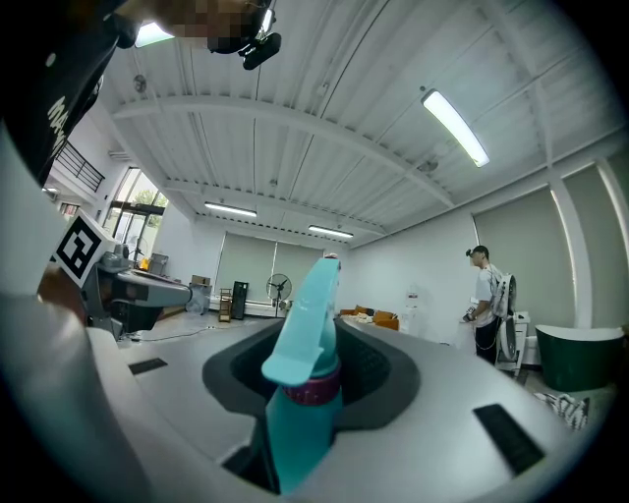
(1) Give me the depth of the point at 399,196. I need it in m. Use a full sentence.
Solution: Judging by eye, the point at 399,196 is 2.46m from the camera.
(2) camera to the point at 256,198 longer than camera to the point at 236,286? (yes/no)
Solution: no
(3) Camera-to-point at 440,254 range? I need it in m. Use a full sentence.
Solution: The point at 440,254 sits 2.38m from the camera.
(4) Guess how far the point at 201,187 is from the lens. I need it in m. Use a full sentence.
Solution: The camera is separated from the point at 201,187 by 2.48m.
